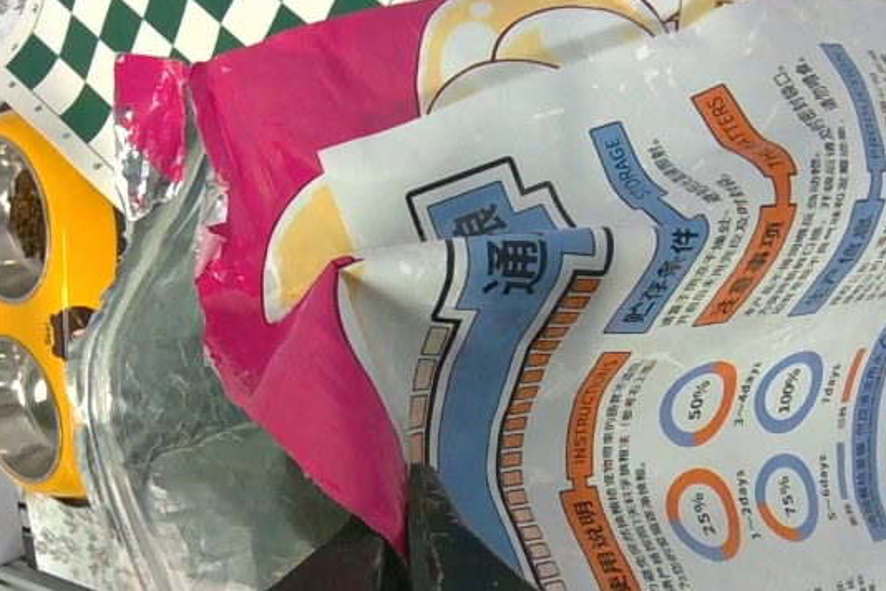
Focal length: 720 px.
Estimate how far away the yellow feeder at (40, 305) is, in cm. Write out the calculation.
Real size: about 31.9 cm
Endpoints: (35, 131), (46, 494)
Size in pixels = sqrt((46 - 35)^2 + (494 - 131)^2) = 363 px
Depth = focal length * real size / size in pixels = 720 * 31.9 / 363 = 63.3 cm
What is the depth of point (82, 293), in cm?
58.6
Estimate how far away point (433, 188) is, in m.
0.153
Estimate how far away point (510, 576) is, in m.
0.088
